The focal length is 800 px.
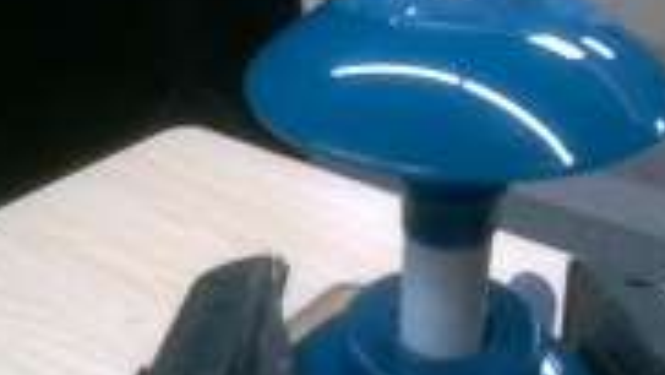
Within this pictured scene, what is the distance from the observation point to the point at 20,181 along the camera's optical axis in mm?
1382

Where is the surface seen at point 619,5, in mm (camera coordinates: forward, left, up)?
(1665, -588, 369)

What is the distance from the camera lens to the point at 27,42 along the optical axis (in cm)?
133.0

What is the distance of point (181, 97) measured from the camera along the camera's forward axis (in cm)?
168.7

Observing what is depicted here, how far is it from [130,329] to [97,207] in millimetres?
156

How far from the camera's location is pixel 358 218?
0.56 meters

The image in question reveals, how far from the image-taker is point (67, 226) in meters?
0.56

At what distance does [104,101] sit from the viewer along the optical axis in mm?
1517

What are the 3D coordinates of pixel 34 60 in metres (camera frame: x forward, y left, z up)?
(1.354, 0.492, 0.207)

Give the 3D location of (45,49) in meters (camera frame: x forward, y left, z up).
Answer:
(1.365, 0.477, 0.227)

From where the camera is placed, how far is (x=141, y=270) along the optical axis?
51.1 cm

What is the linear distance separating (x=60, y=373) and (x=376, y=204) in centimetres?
24.6

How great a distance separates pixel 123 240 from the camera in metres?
0.55

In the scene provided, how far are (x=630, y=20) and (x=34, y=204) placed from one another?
4.588 ft

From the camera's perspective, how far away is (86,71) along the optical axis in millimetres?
1459
